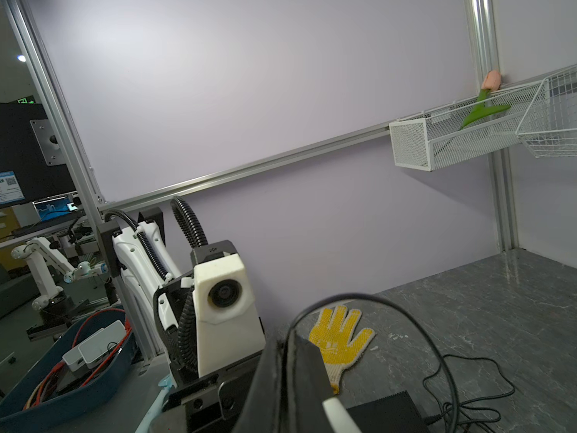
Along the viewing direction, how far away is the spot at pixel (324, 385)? approximately 72 millimeters
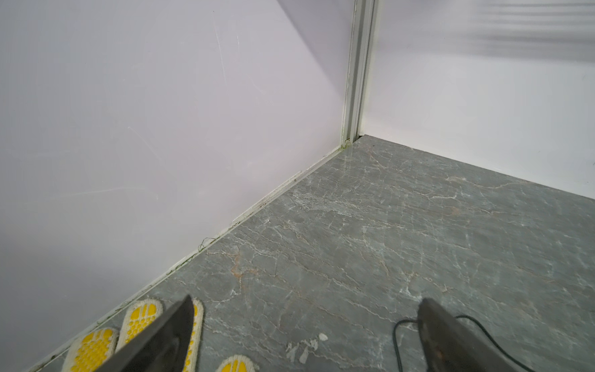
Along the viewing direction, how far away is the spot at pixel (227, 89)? approximately 289 millimeters
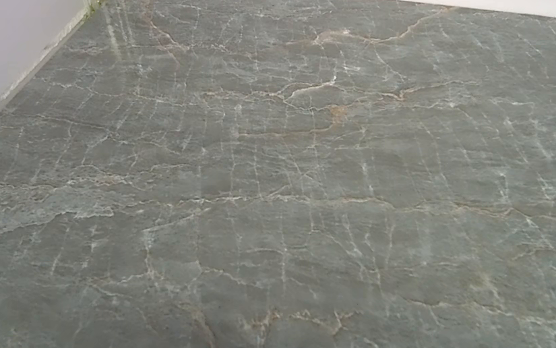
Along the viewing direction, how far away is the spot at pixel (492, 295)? approximately 219 millimeters
